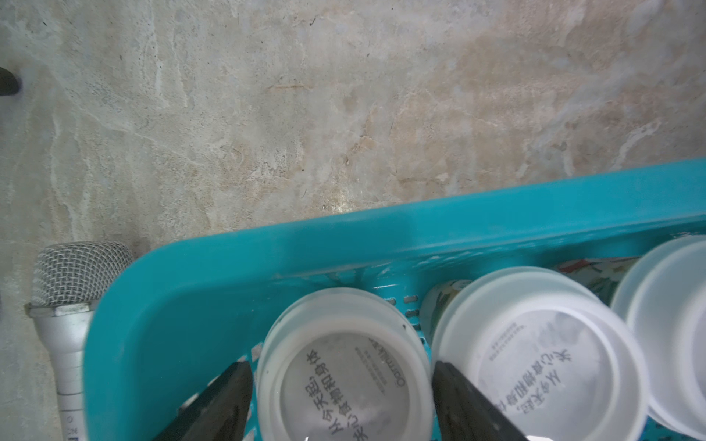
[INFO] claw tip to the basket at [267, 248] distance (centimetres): 5.7
